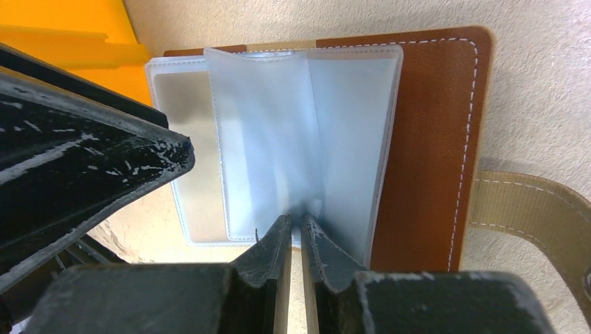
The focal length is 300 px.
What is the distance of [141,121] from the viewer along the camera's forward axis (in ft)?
0.296

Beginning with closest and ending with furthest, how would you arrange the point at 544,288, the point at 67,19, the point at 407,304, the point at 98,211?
the point at 407,304, the point at 98,211, the point at 544,288, the point at 67,19

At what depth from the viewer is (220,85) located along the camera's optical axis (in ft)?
0.410

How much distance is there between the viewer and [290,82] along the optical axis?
11.7cm

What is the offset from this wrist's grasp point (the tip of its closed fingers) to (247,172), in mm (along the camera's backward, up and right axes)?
(8, 26, -23)

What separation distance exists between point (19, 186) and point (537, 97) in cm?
14.7

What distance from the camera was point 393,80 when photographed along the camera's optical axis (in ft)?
0.279

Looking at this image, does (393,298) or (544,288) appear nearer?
(393,298)

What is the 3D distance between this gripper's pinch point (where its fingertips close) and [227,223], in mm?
36

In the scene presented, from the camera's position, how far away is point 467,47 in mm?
88

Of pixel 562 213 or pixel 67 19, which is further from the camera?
pixel 67 19

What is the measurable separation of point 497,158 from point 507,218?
0.022 m

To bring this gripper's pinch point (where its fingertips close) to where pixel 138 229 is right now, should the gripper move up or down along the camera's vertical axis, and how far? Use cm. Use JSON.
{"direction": "down", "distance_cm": 2.4}

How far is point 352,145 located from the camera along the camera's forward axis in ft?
0.347

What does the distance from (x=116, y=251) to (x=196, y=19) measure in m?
0.243

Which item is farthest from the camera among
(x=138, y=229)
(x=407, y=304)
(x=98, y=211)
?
(x=138, y=229)

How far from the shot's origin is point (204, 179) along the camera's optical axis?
0.148 meters

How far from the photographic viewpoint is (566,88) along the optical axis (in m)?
0.090

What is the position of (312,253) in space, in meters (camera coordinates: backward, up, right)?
(-0.092, -0.025, 0.003)

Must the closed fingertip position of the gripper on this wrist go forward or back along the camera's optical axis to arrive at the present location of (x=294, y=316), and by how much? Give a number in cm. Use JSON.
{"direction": "forward", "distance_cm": 3.7}

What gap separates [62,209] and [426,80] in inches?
4.44

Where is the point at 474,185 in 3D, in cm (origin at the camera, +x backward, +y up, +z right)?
(-10.8, -0.5, 6.2)

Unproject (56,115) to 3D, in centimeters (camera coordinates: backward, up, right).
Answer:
(-7.3, 1.4, -6.0)

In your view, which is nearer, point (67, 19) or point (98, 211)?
point (98, 211)

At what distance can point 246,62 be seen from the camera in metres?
0.118

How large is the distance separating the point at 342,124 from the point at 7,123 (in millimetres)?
90

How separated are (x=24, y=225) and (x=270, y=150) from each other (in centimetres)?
8.3
